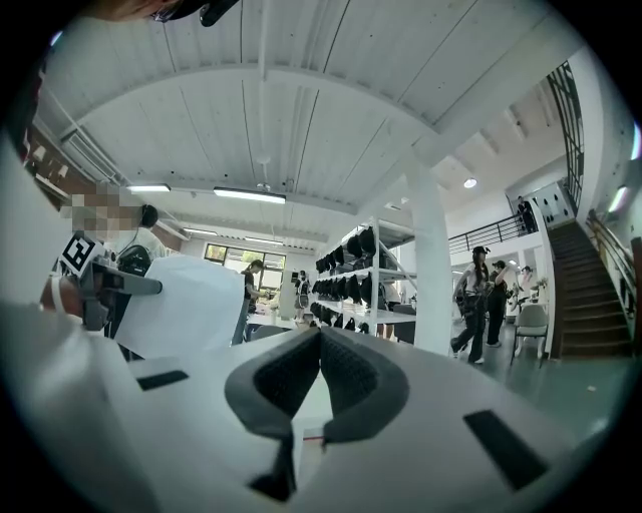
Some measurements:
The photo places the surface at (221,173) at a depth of 2.08 meters.
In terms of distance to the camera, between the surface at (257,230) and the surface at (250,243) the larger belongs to the surface at (250,243).
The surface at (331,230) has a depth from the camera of 4.17 meters.
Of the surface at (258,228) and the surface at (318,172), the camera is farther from the surface at (258,228).
